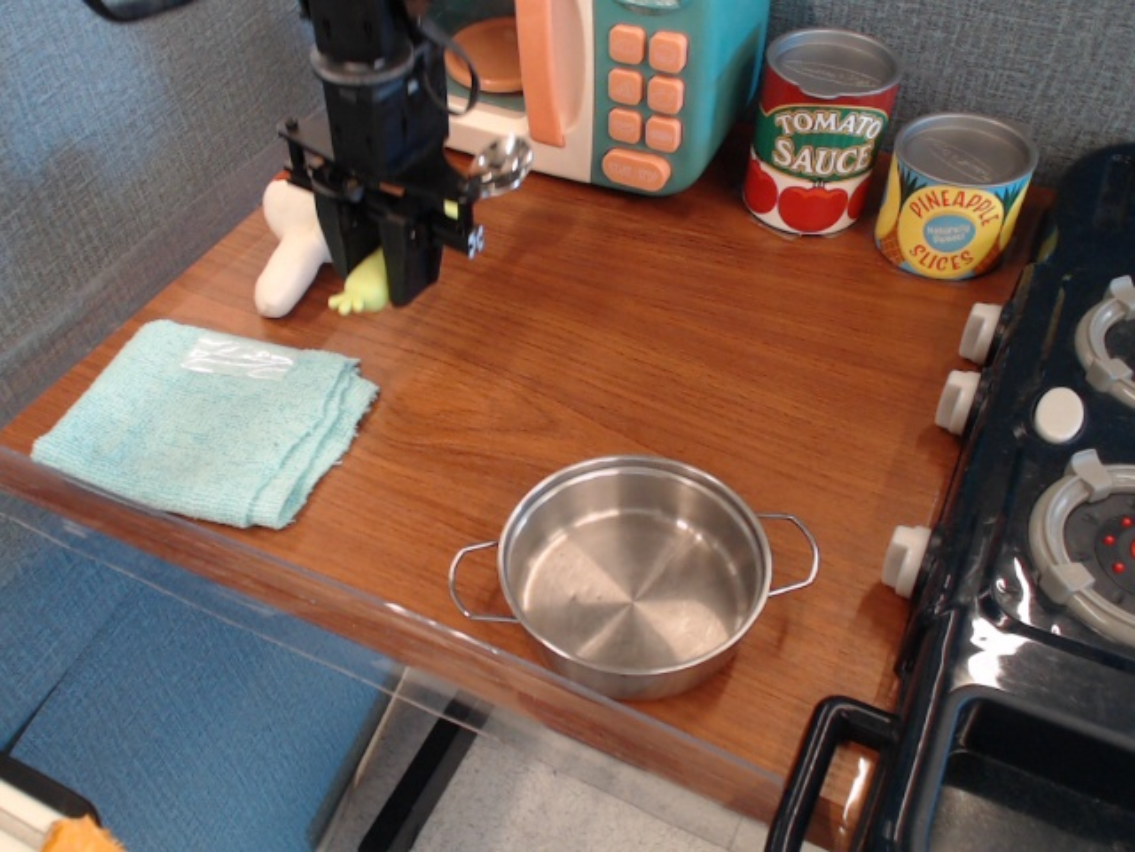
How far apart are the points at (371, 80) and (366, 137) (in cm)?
2.9
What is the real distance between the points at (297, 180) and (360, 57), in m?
0.09
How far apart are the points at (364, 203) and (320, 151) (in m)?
0.03
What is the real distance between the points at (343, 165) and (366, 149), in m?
0.02
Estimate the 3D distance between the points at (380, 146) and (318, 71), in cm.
3.7
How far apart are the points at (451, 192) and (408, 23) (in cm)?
6.5
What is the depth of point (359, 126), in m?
0.43
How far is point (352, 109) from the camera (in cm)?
42.8
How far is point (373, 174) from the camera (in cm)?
44.5
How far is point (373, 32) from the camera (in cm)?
40.4
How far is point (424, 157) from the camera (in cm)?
45.5
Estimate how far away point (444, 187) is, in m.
0.44
